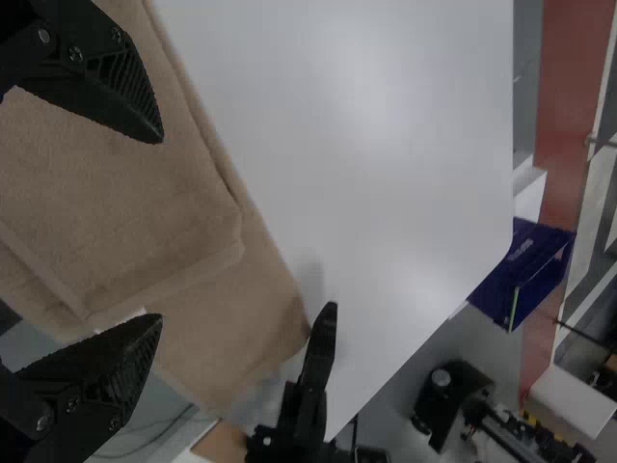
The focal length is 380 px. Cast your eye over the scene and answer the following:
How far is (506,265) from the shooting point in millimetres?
1979

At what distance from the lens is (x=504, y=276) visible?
6.328ft

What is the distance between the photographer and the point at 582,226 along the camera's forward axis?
152.18 inches

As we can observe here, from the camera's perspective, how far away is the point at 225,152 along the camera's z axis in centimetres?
32.0

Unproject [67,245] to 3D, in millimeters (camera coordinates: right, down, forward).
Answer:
(-179, 13, 280)

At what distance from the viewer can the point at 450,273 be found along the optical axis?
686mm

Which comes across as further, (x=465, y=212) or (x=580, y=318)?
(x=580, y=318)

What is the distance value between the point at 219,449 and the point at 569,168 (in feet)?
10.41

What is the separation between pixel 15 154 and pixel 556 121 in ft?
9.96

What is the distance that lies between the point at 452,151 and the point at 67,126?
46.5 cm

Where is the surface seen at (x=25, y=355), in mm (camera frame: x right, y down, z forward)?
(-826, 374, 1096)

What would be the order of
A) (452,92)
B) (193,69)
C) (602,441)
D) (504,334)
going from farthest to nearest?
(602,441), (504,334), (452,92), (193,69)

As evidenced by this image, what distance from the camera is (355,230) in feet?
1.58

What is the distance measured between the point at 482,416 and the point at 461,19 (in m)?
3.19

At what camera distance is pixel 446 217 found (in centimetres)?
59.6

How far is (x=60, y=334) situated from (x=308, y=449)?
0.29m

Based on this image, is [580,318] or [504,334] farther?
[580,318]

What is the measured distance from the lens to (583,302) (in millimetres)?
5266

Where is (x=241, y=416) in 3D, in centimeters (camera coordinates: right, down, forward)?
(-8.9, 25.3, 50.6)

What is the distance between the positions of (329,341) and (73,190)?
303 millimetres

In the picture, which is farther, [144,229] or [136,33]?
[144,229]

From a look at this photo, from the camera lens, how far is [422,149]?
0.49m

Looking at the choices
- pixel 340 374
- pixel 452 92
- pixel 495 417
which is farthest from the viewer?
pixel 495 417
